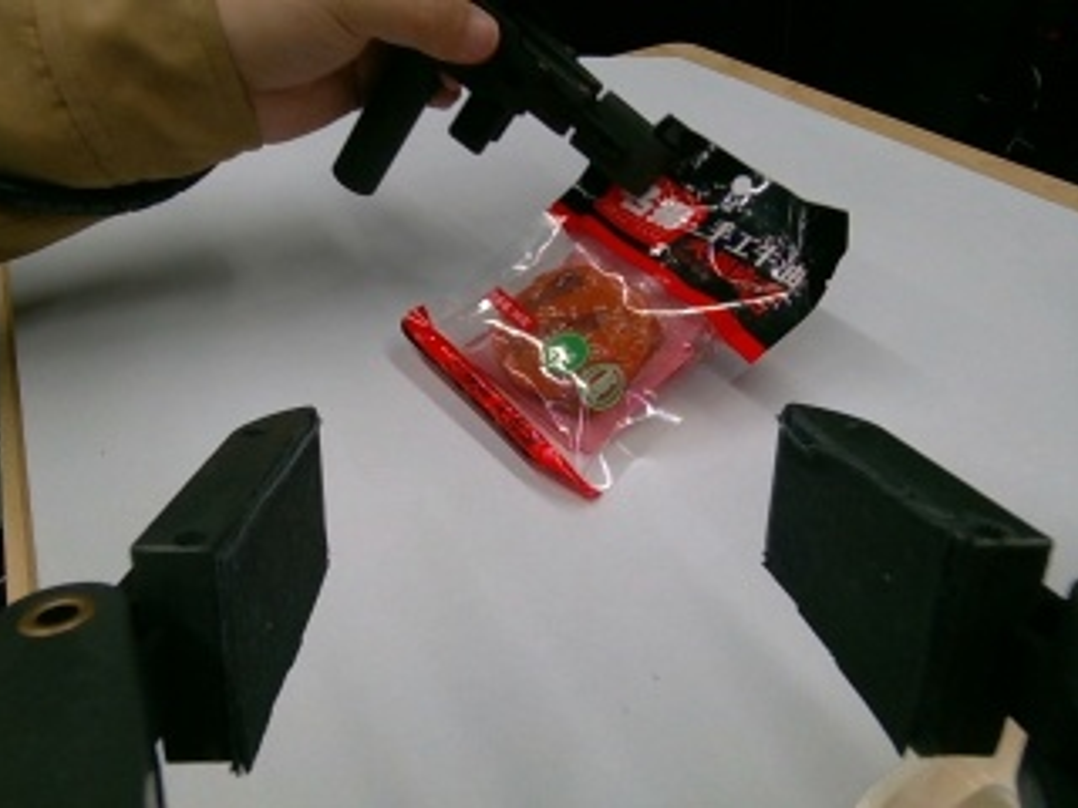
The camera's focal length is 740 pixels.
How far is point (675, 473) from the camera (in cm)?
26.2
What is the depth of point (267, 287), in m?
0.364
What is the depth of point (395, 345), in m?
0.324
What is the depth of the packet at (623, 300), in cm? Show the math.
Real size ~ 14.6 cm
Edges: (486, 418), (767, 178)
Apparent size = sqrt((767 - 486)**2 + (418 - 178)**2) = 370 px
Distance = focal length * real size / apparent size = 740 * 14.6 / 370 = 29.2 cm
